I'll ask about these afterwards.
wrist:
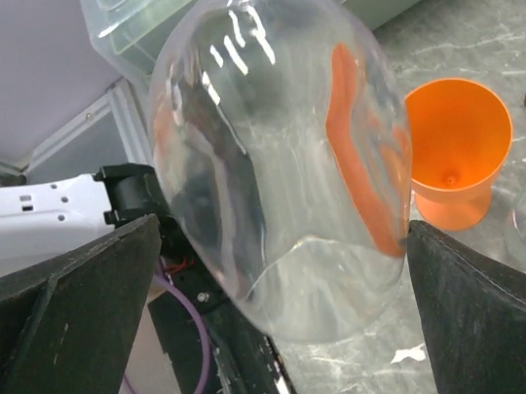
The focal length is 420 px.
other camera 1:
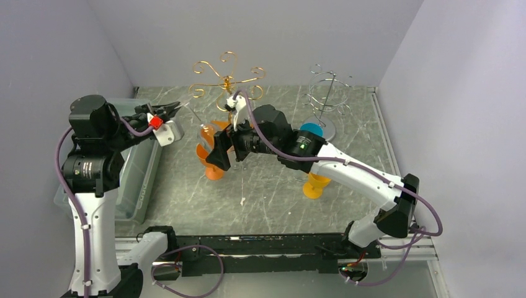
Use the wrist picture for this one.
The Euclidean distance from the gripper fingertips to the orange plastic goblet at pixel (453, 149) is 26.4 centimetres.
